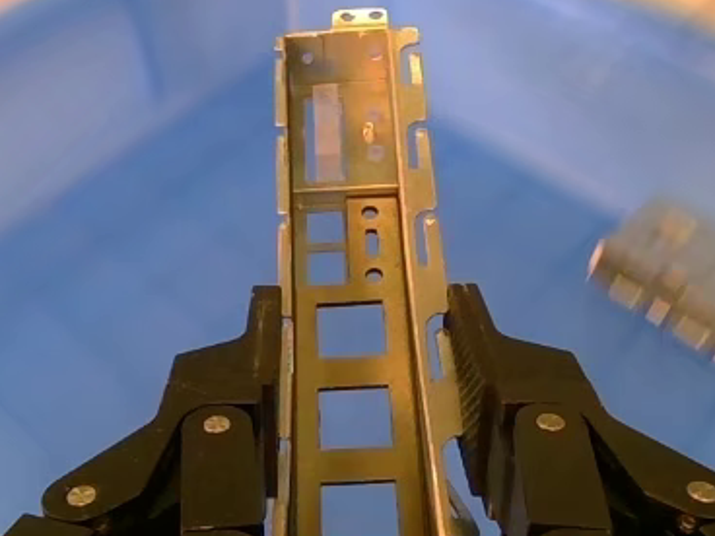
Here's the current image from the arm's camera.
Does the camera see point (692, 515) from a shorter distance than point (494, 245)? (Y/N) Y.
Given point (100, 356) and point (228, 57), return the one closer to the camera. Point (100, 356).
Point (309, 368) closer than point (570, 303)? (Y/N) Y.
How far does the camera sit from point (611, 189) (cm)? 30.5 centimeters.
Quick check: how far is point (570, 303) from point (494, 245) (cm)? 3.5 centimeters.
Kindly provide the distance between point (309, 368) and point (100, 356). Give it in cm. 13.8 centimeters.
